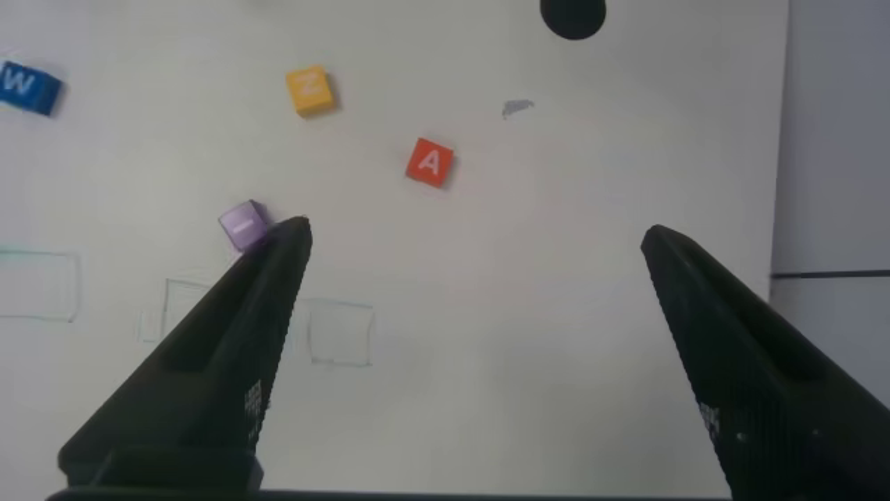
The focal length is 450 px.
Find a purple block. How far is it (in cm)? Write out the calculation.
Pixel: (242, 221)
Opposite edges: (228, 235), (260, 216)
Apparent span = √((260 − 228)² + (235 − 216)²) = 37 px
Actual span ≈ 2.9 cm
Depth = focal length × actual span / apparent span = 450 × 2.9 / 37 = 35.3 cm
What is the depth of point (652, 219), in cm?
38.6
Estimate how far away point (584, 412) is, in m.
0.37
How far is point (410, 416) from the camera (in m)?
0.36
